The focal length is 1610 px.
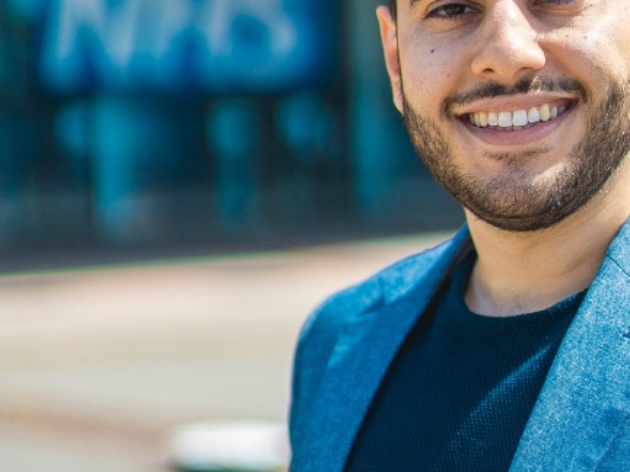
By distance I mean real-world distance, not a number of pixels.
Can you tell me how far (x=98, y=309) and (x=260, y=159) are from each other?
8928 mm

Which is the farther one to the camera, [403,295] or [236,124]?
[236,124]

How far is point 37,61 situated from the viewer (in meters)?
23.0

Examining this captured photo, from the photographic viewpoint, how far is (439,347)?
2.08m

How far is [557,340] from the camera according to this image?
6.33 ft

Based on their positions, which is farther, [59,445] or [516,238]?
[59,445]

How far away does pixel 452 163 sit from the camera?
1.93 m

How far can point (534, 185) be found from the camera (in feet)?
6.17

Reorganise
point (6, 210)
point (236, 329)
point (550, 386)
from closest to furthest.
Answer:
point (550, 386)
point (236, 329)
point (6, 210)

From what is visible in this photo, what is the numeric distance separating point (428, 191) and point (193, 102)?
4.95 metres

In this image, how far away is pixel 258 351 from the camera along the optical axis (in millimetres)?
12599

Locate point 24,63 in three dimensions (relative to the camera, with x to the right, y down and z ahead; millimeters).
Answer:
(-4007, -2379, 23029)

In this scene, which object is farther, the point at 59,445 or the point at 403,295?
the point at 59,445

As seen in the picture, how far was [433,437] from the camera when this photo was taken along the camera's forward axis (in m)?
1.96

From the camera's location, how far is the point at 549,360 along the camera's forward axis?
1916mm

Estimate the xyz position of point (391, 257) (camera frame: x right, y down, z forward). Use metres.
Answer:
(0.95, 0.26, 20.12)

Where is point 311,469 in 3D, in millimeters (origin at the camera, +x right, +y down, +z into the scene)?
(-6, 307, 2105)

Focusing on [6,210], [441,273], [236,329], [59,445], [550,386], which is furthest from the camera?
[6,210]

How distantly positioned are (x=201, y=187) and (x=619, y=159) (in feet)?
75.6

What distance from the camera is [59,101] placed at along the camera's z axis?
23493 mm

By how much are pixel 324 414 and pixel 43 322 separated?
45.0ft

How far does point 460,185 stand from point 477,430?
0.30 m

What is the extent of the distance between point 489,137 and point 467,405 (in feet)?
1.09
